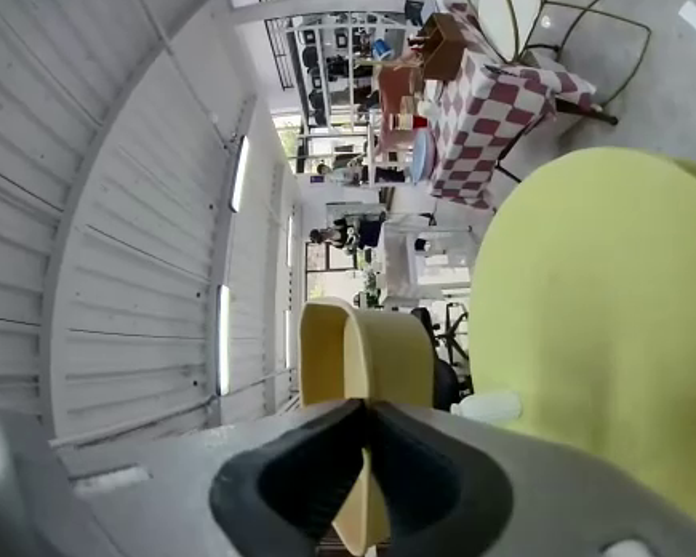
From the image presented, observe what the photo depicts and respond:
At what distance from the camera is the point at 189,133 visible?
2.571 m

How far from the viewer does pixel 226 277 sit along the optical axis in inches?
125.25

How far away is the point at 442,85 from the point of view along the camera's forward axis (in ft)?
2.517

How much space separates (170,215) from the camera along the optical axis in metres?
2.385

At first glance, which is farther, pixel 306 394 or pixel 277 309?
pixel 277 309

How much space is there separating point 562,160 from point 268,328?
16.726 feet

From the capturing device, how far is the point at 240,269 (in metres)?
4.083

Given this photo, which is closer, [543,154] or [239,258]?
[543,154]

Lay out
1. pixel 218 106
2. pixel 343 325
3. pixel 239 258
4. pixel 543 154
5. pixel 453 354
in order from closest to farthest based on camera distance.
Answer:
pixel 343 325, pixel 543 154, pixel 453 354, pixel 218 106, pixel 239 258

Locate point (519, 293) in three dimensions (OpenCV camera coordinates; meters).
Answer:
(0.316, 0.027, 0.387)

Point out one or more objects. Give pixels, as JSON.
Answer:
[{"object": "container", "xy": [384, 349]}, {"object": "table", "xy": [631, 325]}]

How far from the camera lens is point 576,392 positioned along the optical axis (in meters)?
0.234

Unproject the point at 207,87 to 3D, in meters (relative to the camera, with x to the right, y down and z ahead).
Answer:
(-2.009, -2.684, 2.664)

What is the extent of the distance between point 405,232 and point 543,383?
1.846 meters

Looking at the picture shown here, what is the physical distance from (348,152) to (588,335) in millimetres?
5018

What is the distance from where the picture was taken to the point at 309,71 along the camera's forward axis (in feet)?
10.583

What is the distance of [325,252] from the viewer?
5.232 m

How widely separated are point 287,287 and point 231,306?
4.965 feet
